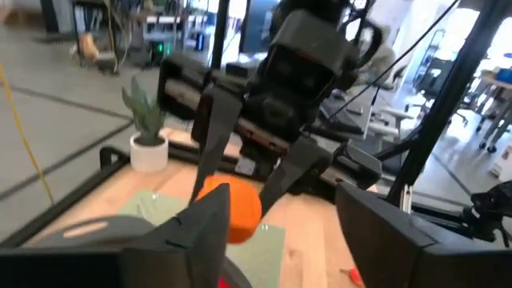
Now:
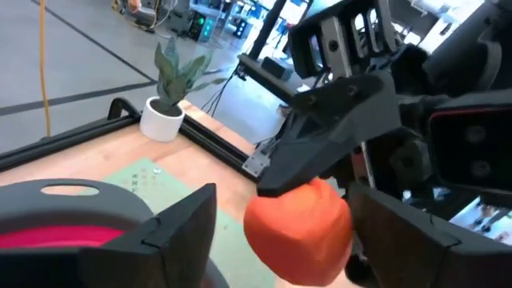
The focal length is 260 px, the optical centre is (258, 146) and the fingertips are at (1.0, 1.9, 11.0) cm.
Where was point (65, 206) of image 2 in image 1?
[85, 241]
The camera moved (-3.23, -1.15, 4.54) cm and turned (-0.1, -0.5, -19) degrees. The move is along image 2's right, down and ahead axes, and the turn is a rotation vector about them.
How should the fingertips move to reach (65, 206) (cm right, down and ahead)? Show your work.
In image 1: (85, 241)
Lens distortion: small
Without the rotation = (85, 241) rotated by (0.1, 0.5, 19) degrees = (67, 179)
Disparity in y = 179 - 206 = -27 px
Pixels from centre = 179 - 146 = 33 px
Depth = (focal length × move down - pixels from centre × move ahead) / disparity = (260 × (-1.15) - 33 × 4.54) / (-27) = (-299 - 149.82) / (-27) = -448.82 / (-27) = 16.6 cm
Right of the camera ≈ -12.5 cm
Down from the camera ≈ 3.9 cm
Offset = (right, down, depth) - fingertips = (-12.5, 3.9, 16.6) - (1.0, 1.9, 11.0) = (-13.5, 2.0, 5.6) cm
Between the fingers? no
